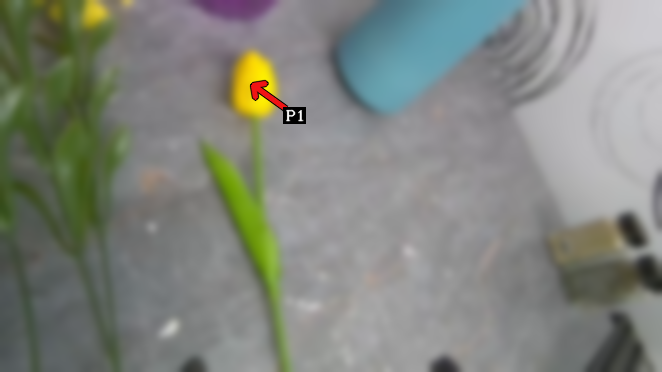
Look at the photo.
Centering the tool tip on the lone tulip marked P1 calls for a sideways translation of 0.050 m to the left.
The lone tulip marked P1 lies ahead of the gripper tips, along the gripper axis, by 0.207 m.
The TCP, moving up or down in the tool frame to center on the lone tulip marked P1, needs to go 0.005 m up.
